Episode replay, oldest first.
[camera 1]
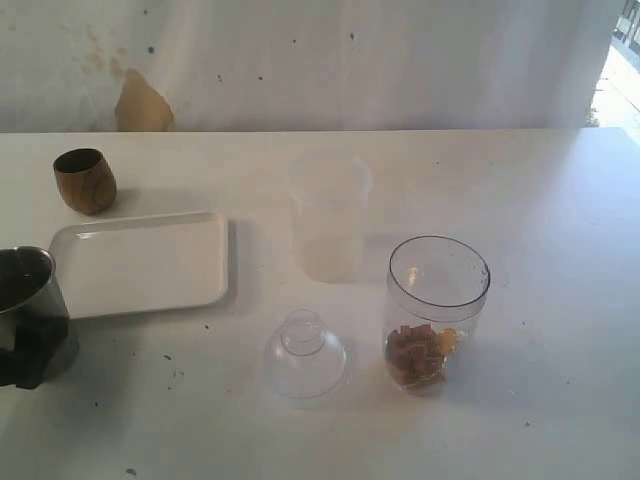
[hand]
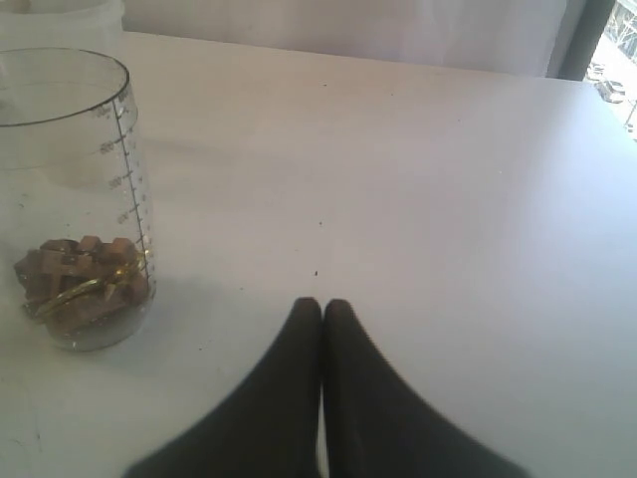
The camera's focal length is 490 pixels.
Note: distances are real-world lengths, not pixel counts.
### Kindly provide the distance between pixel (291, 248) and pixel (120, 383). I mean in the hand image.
~14.7 centimeters

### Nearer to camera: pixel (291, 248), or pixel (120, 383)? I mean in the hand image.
The nearer one is pixel (120, 383).

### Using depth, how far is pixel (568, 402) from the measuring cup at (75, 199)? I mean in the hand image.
I get 27.7 centimeters.

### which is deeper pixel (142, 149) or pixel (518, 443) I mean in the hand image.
Pixel (142, 149) is more distant.

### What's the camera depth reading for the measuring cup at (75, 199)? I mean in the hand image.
Depth: 22.2 centimeters.

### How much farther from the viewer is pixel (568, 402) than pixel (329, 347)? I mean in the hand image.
About 18.2 centimeters further away.

